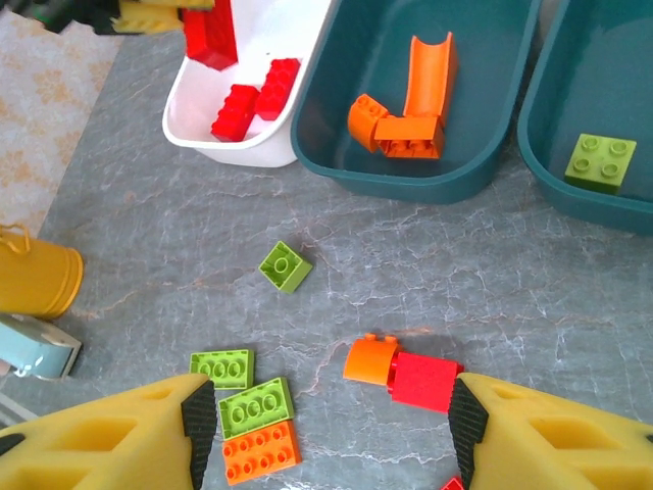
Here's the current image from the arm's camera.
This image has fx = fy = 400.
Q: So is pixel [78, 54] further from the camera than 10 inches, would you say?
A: yes
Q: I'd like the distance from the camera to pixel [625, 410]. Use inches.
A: about 9.0 inches
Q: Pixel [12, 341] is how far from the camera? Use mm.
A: about 415 millimeters
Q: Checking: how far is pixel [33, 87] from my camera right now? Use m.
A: about 0.602 meters
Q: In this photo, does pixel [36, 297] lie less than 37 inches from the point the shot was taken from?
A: yes
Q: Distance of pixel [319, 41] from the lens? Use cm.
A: about 33.9 centimeters
